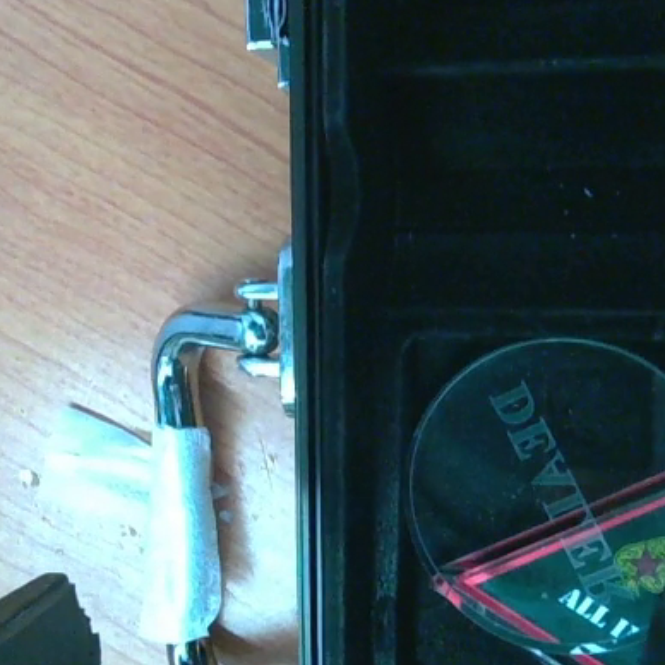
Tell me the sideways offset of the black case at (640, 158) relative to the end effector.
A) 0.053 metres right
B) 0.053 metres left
A) 0.053 metres right
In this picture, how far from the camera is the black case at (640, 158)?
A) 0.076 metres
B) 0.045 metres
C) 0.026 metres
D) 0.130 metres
D) 0.130 metres
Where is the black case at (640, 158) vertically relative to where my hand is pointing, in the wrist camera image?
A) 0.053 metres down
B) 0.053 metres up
B) 0.053 metres up
